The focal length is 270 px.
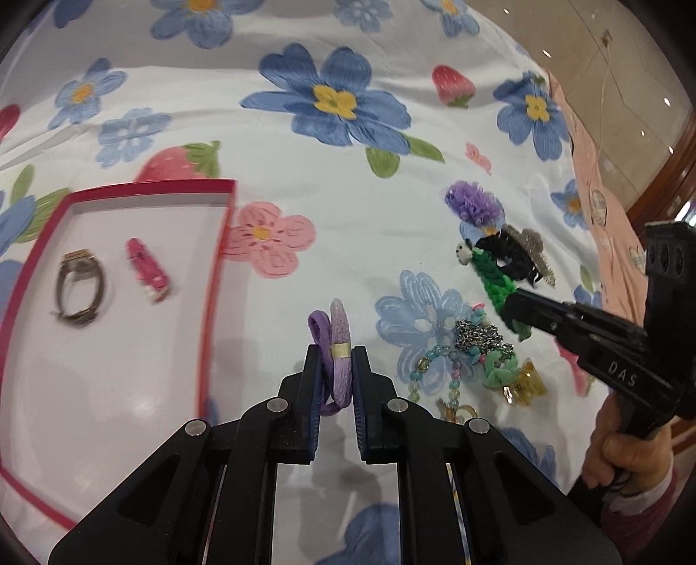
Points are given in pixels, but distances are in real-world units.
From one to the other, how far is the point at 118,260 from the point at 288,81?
1.186 feet

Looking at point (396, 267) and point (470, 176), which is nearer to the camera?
point (396, 267)

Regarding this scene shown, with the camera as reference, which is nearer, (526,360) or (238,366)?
(238,366)

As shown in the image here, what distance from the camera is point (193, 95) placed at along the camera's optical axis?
0.269 metres

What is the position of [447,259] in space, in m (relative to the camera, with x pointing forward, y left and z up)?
(0.262, -0.116, 0.028)

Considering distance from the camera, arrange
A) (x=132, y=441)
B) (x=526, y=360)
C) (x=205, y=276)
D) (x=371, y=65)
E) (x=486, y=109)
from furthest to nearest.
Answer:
(x=486, y=109), (x=371, y=65), (x=526, y=360), (x=205, y=276), (x=132, y=441)

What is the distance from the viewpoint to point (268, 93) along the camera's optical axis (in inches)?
12.61

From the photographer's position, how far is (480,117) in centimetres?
45.3

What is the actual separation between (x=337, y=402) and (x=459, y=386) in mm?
131

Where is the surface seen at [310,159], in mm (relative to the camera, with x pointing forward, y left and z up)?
(279, 28, 143)

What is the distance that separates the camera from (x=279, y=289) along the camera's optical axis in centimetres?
19.7

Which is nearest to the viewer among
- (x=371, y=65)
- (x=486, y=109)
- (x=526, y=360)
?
(x=526, y=360)

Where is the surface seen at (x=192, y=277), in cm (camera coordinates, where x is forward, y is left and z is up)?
(18.1, 10.8, 0.6)

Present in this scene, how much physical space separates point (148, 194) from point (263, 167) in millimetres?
121

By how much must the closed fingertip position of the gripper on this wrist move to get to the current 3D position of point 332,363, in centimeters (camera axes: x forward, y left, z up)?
(-1.4, 0.1, 0.0)

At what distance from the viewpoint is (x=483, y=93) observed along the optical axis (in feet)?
1.377

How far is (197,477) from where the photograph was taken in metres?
0.049

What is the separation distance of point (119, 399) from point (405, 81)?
0.616m

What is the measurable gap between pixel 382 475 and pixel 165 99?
19.01 inches

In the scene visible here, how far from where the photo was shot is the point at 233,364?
0.158m

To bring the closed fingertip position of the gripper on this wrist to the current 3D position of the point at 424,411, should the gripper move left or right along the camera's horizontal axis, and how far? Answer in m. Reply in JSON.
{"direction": "right", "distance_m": 0.028}

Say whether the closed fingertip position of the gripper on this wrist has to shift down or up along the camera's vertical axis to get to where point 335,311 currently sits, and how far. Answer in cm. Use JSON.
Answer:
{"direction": "up", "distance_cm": 2.2}

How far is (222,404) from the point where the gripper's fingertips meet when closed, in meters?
0.078

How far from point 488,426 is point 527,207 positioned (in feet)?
1.934

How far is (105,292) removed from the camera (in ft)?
0.505

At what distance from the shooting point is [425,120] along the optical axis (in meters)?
0.425

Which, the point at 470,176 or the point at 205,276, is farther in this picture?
the point at 470,176
